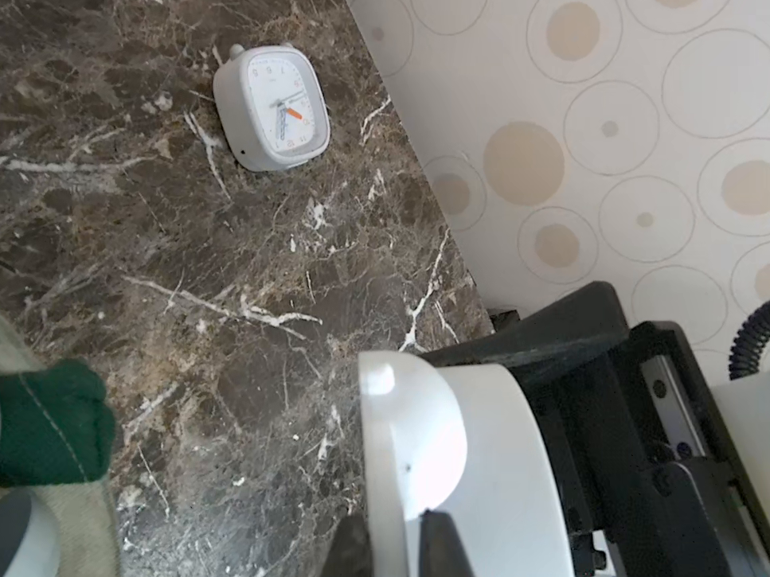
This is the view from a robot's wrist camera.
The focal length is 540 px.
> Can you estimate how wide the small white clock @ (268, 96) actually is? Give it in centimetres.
Roughly 9.2 centimetres.
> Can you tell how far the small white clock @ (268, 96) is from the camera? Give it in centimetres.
Roughly 42.6 centimetres.
